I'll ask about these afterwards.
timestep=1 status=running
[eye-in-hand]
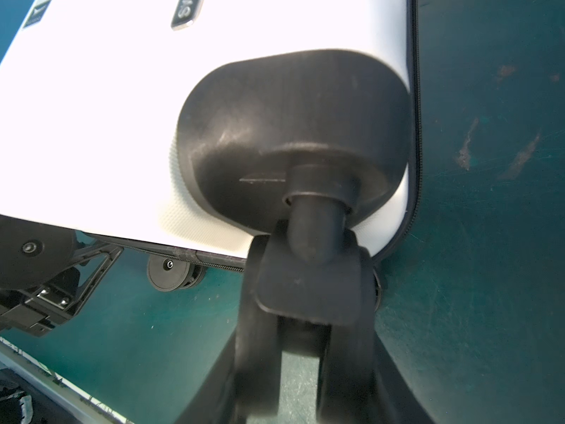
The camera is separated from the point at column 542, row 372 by 18 centimeters.
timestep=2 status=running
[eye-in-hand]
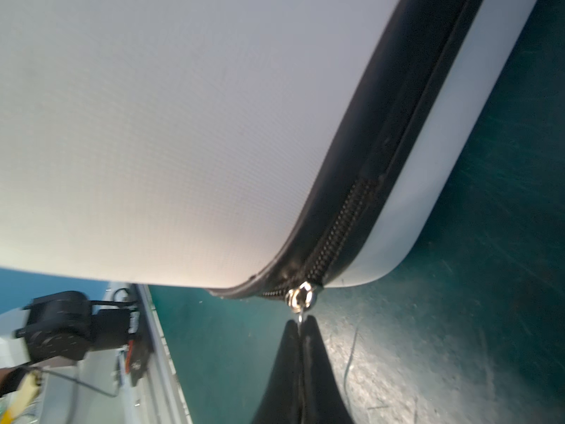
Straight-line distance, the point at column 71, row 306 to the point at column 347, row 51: 52 centimeters.
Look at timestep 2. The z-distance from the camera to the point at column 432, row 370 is 14 centimeters.
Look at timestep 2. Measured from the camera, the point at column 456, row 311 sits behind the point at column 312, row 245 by 5 centimeters.
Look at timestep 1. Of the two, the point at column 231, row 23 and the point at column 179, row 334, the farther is the point at column 179, row 334.
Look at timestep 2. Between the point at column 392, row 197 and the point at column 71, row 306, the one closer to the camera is the point at column 392, row 197.
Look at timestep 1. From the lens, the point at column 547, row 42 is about 23 centimeters away.
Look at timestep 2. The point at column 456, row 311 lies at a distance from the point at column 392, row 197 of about 9 centimeters.
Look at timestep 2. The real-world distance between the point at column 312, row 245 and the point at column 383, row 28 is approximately 6 centimeters.
